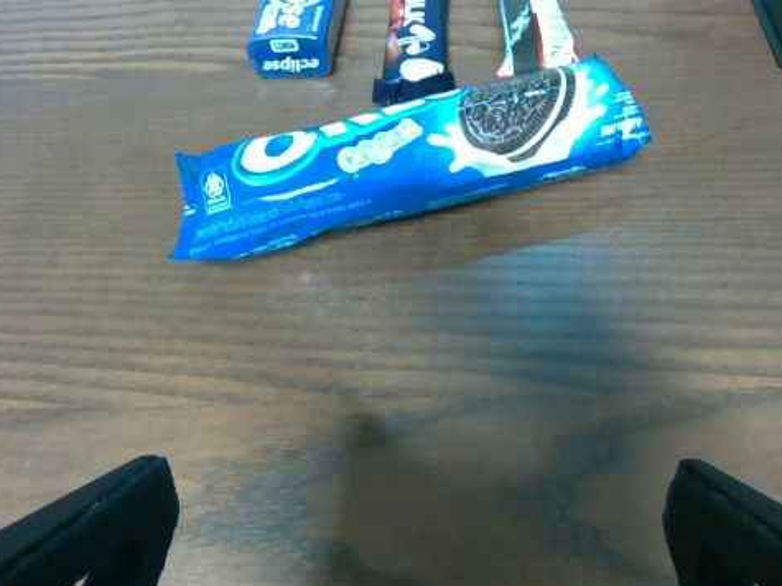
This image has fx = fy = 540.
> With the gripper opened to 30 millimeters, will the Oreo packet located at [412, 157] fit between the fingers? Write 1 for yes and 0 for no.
0
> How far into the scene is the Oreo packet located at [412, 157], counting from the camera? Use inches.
7.6 inches
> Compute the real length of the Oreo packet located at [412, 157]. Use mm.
172 millimeters
